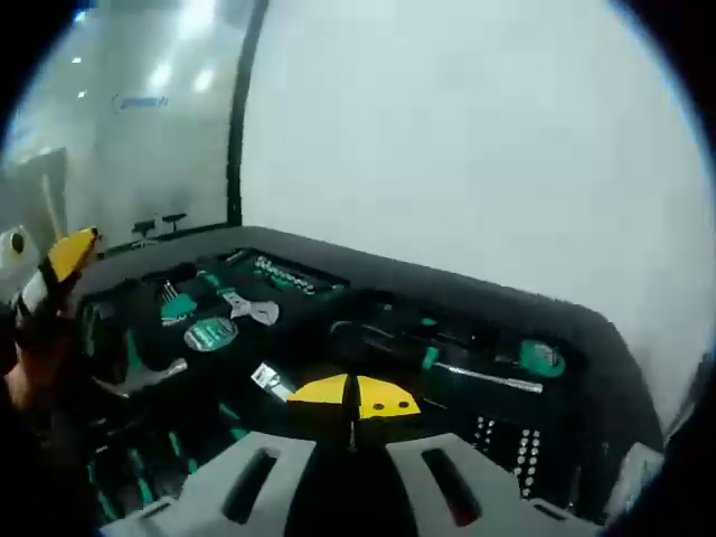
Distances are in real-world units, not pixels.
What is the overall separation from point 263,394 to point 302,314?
0.347 ft

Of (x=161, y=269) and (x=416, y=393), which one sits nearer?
(x=416, y=393)

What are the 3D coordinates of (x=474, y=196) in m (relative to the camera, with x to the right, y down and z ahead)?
(0.241, -0.145, 0.420)

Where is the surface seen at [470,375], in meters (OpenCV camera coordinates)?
(0.092, 0.086, 0.160)

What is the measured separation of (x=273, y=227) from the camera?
0.790m

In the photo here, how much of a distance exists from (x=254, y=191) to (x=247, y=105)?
0.390m

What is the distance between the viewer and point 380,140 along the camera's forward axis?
0.498 meters

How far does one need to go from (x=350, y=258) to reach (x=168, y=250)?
46.9cm

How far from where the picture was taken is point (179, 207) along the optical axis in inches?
27.95

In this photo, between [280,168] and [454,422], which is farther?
[280,168]

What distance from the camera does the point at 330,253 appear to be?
540mm

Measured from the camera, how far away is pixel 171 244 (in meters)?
0.519

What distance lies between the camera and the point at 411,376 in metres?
0.164

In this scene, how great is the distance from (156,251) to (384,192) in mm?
602

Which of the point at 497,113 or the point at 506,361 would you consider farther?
the point at 497,113

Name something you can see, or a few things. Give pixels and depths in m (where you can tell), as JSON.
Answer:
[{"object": "white wall", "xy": [481, 145], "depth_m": 0.379}, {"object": "black toolbox", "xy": [604, 336]}, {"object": "hammer", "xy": [140, 380]}, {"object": "screwdriver", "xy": [492, 378], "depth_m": 0.153}]

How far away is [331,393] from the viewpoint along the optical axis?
0.276ft

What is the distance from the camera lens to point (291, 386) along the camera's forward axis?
0.488ft
